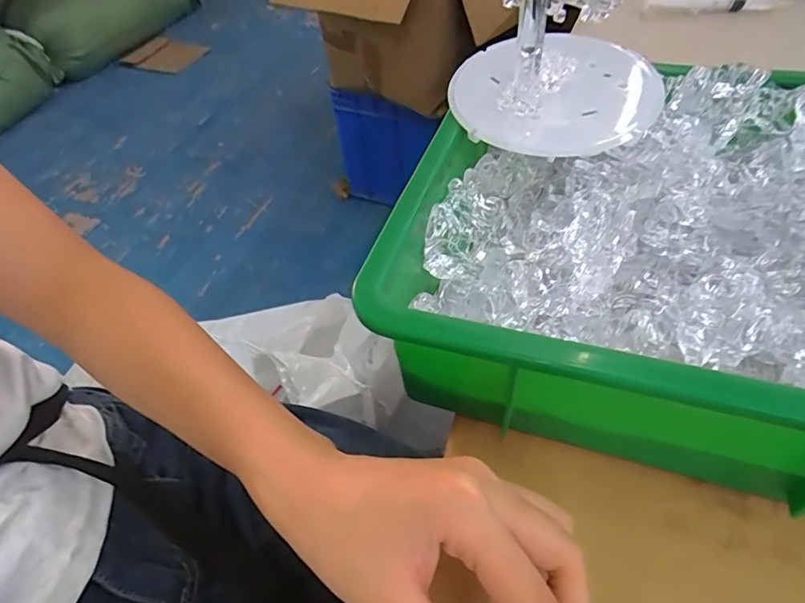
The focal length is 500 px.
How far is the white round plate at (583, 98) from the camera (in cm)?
32.3
